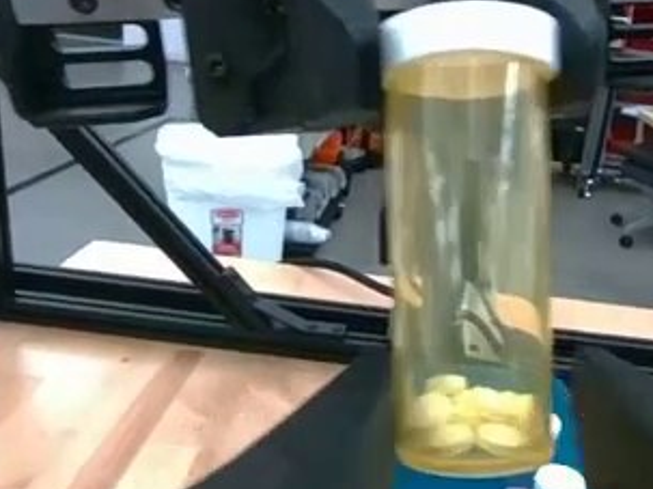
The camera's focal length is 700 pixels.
Can the hand, opened 1.2 centimetres, get around the pale amber medicine bottle at (x=470, y=52)?
Nope.
Roughly how long would you say the pale amber medicine bottle at (x=470, y=52) is, in centimetres?
6.5
